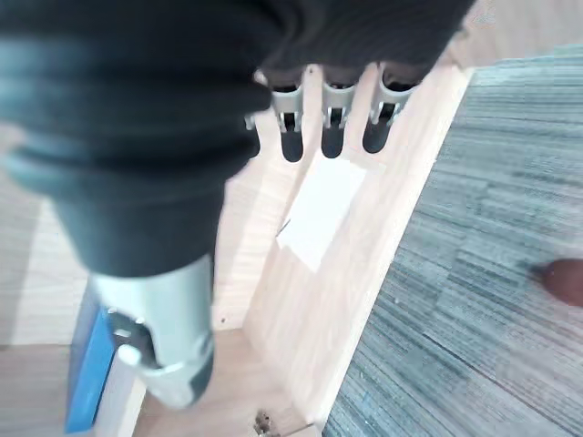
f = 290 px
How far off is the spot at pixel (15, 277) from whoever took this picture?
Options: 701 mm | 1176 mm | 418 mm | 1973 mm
418 mm
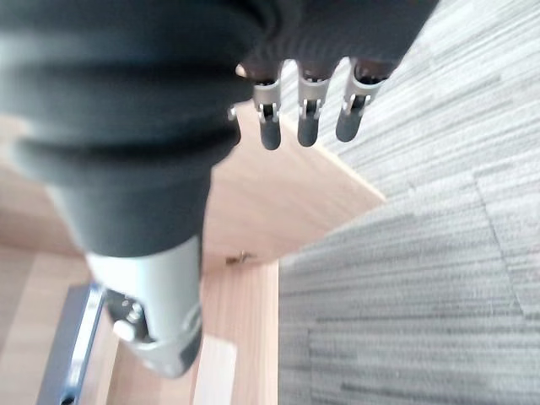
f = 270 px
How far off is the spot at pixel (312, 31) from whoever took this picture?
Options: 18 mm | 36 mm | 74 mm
74 mm
